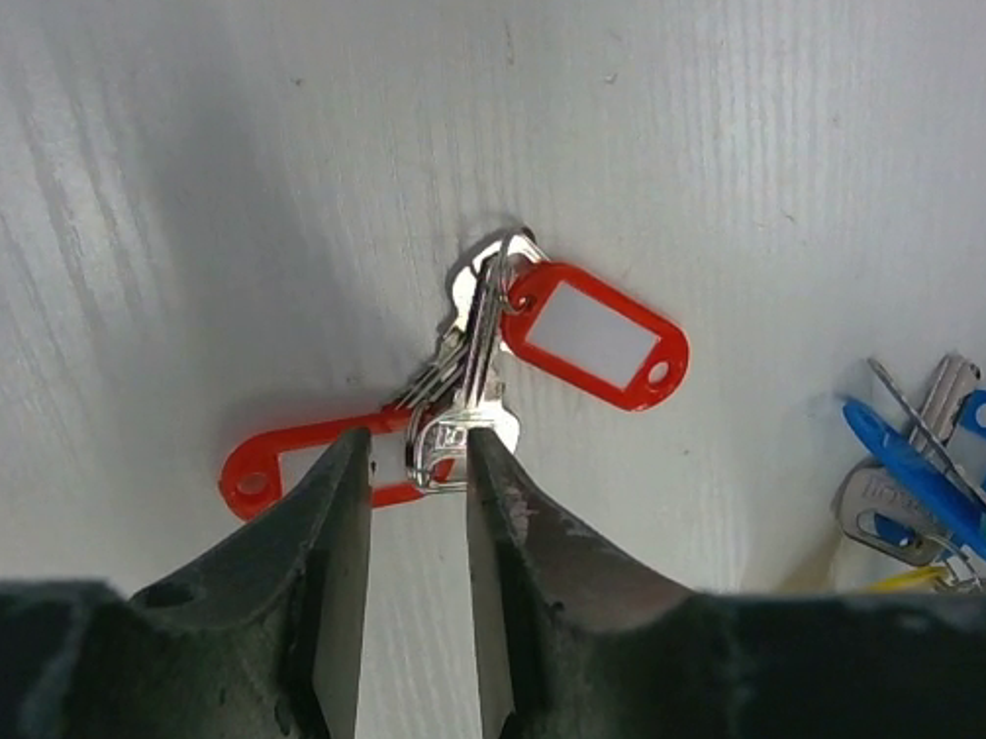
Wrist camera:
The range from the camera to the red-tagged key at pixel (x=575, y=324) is 15.9 cm.
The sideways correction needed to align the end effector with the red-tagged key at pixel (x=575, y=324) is 3.3 cm right.
